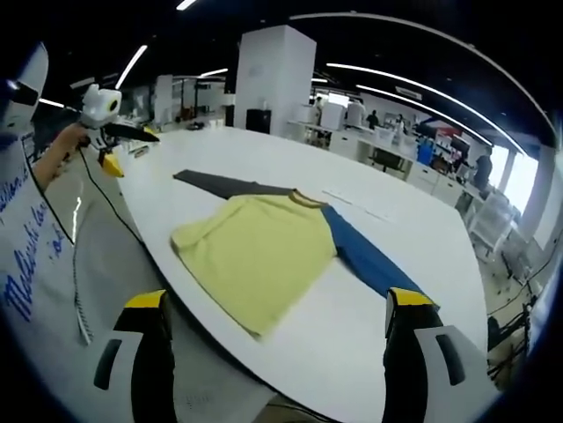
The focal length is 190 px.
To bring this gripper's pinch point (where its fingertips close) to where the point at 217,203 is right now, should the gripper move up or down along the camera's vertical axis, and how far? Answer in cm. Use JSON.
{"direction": "up", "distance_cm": 8.1}

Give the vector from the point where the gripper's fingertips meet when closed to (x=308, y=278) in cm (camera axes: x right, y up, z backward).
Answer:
(4.7, -7.4, -21.2)

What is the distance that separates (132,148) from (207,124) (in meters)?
0.826

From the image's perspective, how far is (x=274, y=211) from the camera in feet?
1.719

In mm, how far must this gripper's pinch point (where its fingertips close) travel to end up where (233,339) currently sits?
187

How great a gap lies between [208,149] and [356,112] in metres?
3.694

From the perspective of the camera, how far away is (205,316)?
25.2 centimetres

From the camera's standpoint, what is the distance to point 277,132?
297.7 cm

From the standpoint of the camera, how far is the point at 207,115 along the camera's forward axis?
5455mm

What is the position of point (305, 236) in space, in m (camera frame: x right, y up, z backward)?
(0.067, -0.060, -0.445)

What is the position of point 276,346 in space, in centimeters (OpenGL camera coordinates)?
(-0.2, -20.1, -22.6)

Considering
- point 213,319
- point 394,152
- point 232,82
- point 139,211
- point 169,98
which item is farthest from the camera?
point 169,98

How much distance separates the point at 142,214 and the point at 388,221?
0.774 meters

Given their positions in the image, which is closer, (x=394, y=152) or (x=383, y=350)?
(x=383, y=350)

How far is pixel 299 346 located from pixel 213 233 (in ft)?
0.988

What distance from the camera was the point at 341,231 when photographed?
0.475m

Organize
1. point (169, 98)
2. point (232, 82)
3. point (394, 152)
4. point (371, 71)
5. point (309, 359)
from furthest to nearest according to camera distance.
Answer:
1. point (169, 98)
2. point (371, 71)
3. point (232, 82)
4. point (394, 152)
5. point (309, 359)

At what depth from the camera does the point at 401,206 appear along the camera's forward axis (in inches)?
25.83

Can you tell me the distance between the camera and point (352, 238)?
454 mm

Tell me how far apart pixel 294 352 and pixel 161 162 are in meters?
0.948

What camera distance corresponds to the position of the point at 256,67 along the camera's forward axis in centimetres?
250.5

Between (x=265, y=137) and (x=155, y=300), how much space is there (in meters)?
1.395

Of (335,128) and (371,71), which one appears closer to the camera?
(335,128)

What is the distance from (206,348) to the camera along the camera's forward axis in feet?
0.715

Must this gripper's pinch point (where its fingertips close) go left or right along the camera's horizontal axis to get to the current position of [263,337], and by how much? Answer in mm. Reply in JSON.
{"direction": "left", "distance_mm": 34}

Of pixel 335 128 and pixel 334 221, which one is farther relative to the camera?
pixel 335 128

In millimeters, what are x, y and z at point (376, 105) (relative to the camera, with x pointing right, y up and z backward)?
(3457, 3758, -5129)
